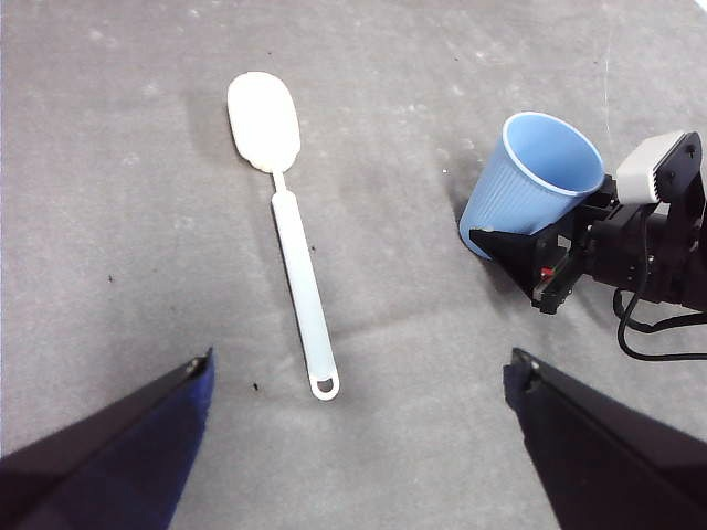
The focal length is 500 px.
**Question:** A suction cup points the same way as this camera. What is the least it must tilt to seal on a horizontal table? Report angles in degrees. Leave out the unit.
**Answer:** 36

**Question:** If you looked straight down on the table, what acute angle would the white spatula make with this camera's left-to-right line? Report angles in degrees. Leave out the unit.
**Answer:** 71

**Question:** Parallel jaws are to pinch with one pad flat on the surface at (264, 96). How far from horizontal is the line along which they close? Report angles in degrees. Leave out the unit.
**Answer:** 82

